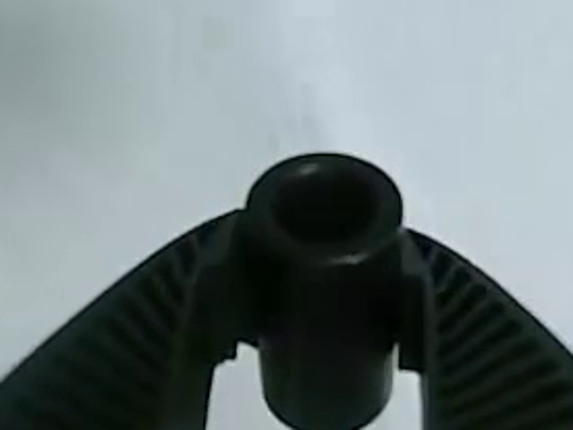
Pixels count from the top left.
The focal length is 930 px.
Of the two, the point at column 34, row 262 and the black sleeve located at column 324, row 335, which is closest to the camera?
The black sleeve located at column 324, row 335

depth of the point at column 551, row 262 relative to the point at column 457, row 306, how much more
11 centimetres

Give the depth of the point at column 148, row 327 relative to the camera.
11 centimetres

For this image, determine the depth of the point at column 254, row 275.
13 centimetres

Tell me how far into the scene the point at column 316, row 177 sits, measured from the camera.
13 centimetres

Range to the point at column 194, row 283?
12 centimetres

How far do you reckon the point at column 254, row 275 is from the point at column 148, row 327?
2 centimetres

